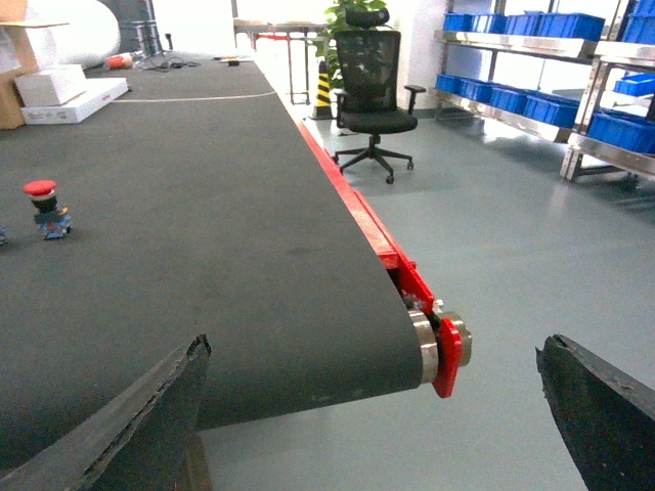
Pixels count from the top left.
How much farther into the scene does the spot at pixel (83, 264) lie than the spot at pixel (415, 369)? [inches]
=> 3.9
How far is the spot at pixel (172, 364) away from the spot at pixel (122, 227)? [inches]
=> 24.4
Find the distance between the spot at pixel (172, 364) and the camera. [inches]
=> 3.4
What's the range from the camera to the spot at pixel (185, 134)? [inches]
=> 43.0
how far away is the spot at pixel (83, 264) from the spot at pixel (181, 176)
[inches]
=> 13.5
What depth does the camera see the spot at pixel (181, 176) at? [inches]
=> 32.8
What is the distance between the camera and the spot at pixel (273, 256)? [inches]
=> 22.2
